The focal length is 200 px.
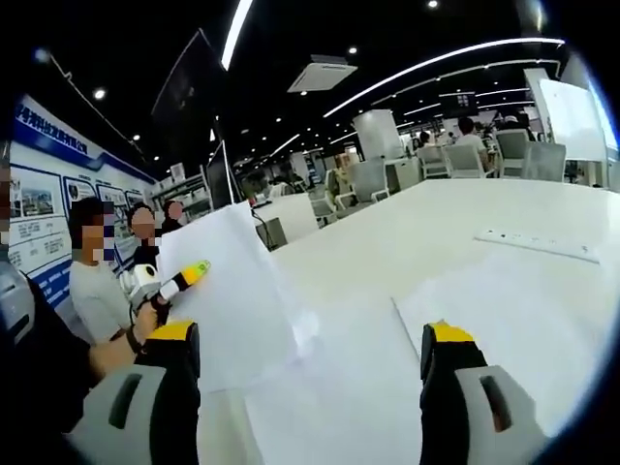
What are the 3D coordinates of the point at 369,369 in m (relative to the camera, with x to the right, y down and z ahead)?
(0.056, 0.127, 0.157)

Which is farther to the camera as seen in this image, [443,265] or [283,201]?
[283,201]

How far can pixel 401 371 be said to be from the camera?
141mm

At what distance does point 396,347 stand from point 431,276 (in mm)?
131

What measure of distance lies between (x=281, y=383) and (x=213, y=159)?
33.32 inches

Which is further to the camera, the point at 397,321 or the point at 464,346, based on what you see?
the point at 397,321

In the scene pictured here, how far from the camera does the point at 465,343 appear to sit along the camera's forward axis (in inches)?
2.69

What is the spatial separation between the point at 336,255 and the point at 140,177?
4883 millimetres

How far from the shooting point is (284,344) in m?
0.21

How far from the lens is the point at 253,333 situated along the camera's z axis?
0.744 ft

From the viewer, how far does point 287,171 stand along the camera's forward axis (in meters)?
5.11

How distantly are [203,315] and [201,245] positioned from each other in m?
0.12

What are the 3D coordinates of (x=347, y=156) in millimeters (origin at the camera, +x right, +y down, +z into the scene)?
(974, -2079, 5056)

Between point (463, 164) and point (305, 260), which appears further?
point (463, 164)

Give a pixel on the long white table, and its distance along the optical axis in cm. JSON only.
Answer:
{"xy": [436, 232], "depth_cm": 36.5}

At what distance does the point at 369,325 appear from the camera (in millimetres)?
214

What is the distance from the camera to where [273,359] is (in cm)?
20.0

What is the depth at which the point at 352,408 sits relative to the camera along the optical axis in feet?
0.40
